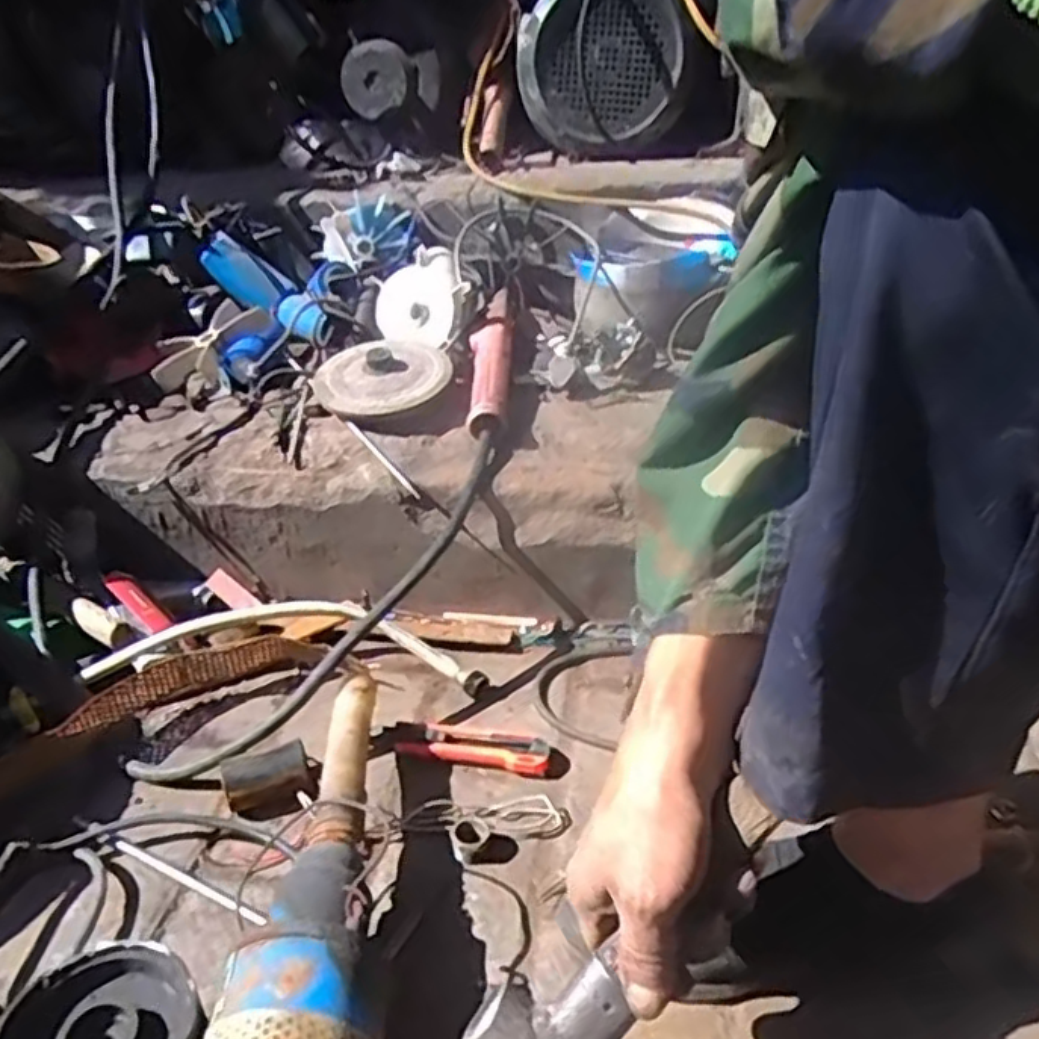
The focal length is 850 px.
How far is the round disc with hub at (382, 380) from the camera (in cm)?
90.1
